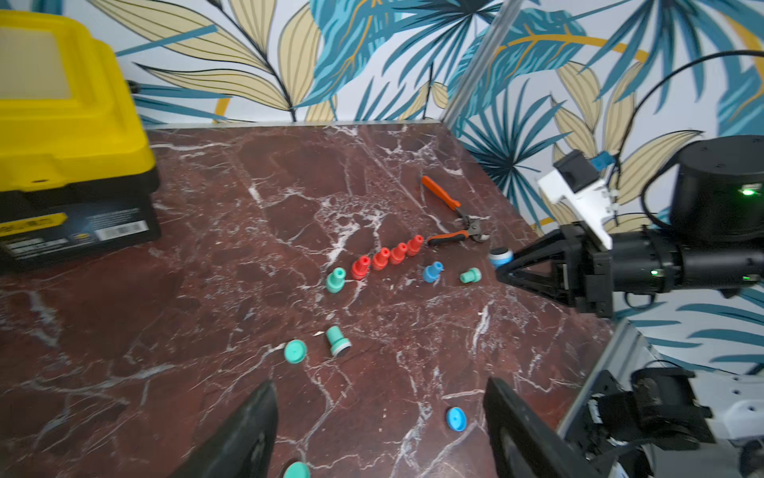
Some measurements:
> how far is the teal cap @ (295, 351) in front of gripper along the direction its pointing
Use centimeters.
18.4 centimeters.
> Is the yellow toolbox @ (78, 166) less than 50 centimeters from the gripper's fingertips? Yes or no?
Yes.
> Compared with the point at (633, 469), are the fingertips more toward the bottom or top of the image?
Top.
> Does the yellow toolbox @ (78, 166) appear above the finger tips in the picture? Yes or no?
Yes.
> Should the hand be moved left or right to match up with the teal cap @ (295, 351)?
Left.
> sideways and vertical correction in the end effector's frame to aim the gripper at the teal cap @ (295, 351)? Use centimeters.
11.1 centimeters to the left / 19.0 centimeters down.
